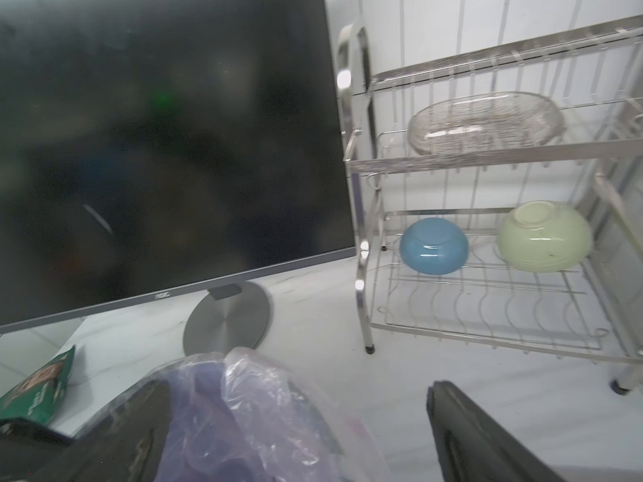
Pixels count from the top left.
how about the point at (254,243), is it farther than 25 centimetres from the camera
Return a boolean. True
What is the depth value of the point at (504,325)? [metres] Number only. 0.463
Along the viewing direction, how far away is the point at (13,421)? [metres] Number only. 0.118
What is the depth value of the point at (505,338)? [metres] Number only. 0.442
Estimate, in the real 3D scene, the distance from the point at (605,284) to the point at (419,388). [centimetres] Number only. 33.7
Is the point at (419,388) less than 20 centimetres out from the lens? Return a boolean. False
